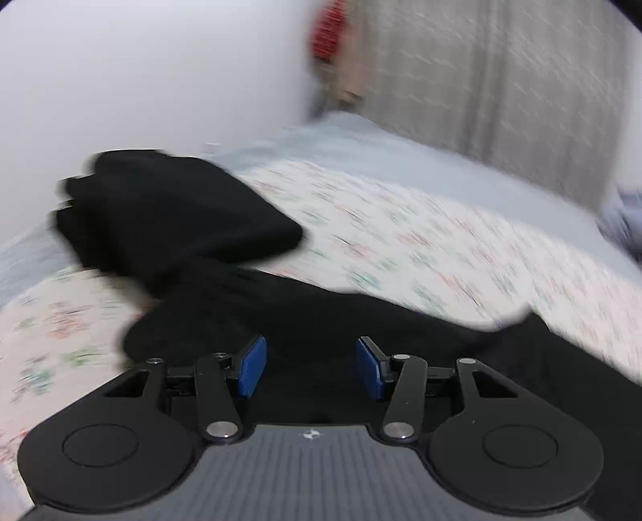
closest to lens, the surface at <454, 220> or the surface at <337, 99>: surface at <454, 220>
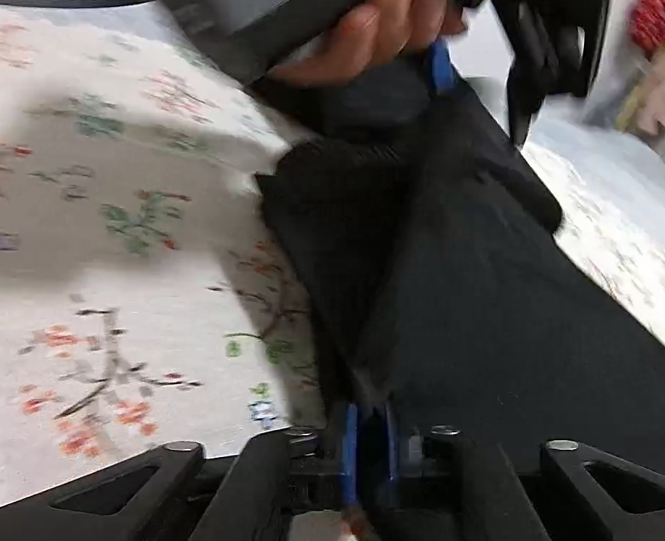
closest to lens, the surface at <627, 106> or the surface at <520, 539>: surface at <520, 539>
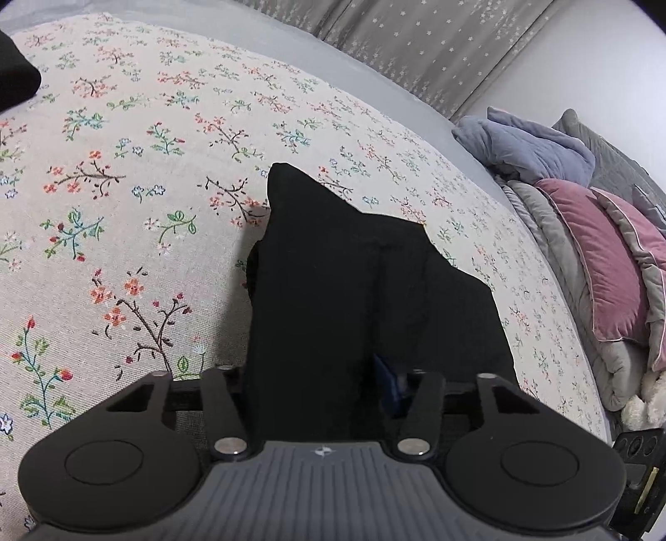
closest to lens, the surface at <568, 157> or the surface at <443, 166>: surface at <443, 166>
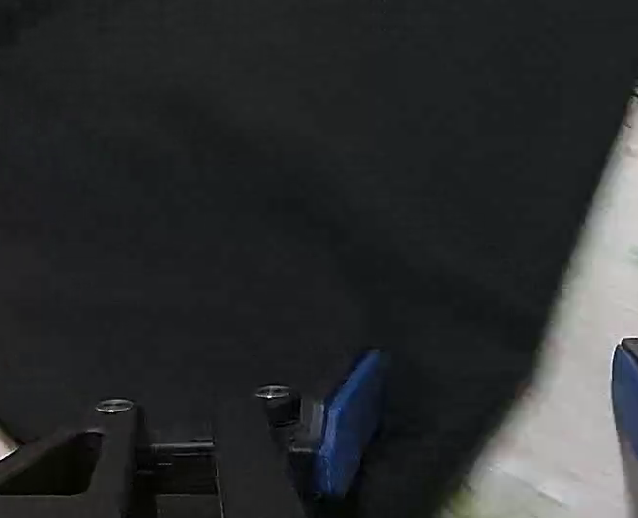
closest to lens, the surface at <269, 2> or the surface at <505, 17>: surface at <505, 17>
